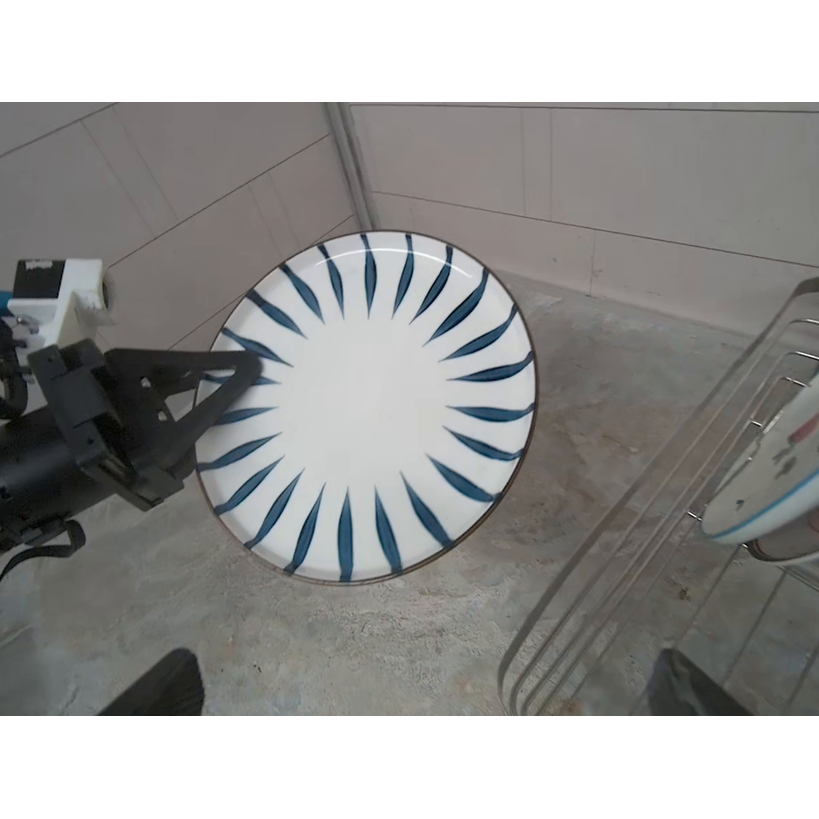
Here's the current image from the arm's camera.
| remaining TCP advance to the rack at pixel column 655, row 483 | 273 mm |
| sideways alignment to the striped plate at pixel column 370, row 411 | left by 22 mm |
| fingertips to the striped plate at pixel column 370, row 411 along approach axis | 188 mm |
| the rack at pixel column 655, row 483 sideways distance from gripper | right by 218 mm |
